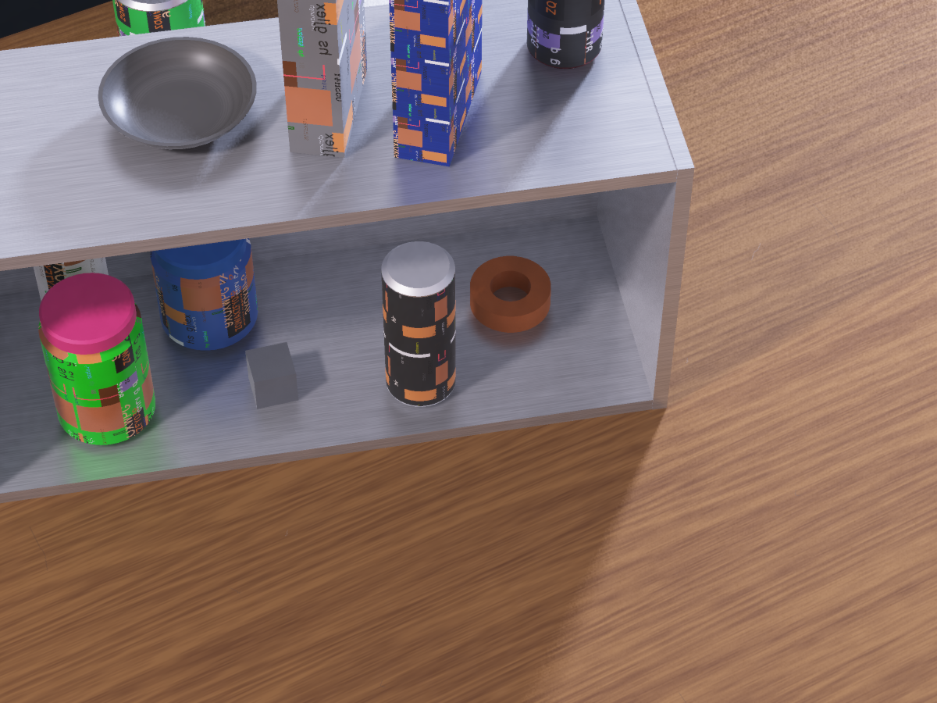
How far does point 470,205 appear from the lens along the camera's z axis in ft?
4.787

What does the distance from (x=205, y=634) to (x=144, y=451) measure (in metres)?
0.163

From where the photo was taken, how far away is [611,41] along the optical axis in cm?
155.1

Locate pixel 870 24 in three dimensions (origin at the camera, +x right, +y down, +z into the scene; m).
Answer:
(0.357, -0.290, 1.948)

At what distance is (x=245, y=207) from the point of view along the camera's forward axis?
1447mm

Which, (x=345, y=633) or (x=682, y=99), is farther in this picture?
(x=682, y=99)

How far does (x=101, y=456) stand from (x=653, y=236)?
0.438m

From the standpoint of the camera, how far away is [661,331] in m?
1.598

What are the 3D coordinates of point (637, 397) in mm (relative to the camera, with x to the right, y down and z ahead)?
(128, 35, 1661)

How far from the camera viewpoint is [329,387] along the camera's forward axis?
65.63 inches

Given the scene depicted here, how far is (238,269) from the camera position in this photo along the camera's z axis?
1.637 meters

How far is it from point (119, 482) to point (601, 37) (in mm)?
480

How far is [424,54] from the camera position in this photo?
139.7cm

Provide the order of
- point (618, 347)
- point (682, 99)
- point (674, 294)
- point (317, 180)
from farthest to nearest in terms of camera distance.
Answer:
point (682, 99) → point (618, 347) → point (674, 294) → point (317, 180)

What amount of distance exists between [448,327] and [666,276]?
0.541 ft

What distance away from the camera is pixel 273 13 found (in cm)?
195.6

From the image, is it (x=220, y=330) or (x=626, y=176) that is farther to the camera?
(x=220, y=330)
